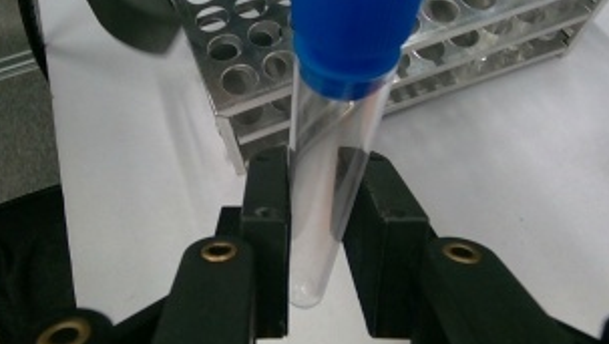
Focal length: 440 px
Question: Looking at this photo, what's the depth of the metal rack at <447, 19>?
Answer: about 24.4 cm

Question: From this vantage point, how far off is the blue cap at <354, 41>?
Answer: about 4.2 cm

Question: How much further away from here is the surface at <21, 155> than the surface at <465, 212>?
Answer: about 82.1 cm

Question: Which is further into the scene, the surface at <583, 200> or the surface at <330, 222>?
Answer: the surface at <583, 200>

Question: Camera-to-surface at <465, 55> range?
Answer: about 26.5 cm

